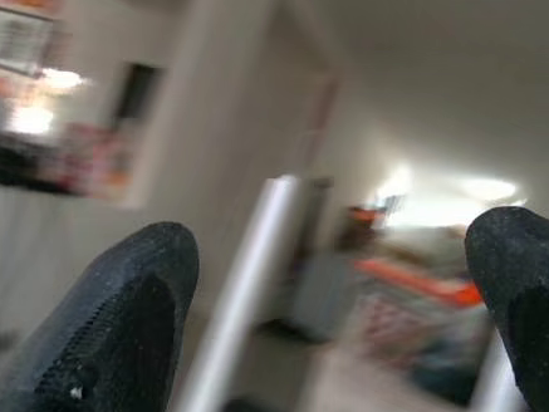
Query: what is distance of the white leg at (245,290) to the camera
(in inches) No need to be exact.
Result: 28 inches
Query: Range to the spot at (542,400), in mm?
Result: 74 millimetres
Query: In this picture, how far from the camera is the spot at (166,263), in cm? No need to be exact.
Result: 8 centimetres
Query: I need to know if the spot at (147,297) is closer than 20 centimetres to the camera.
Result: Yes
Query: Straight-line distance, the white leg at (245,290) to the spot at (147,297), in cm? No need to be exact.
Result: 63 centimetres
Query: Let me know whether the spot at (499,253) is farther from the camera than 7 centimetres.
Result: Yes
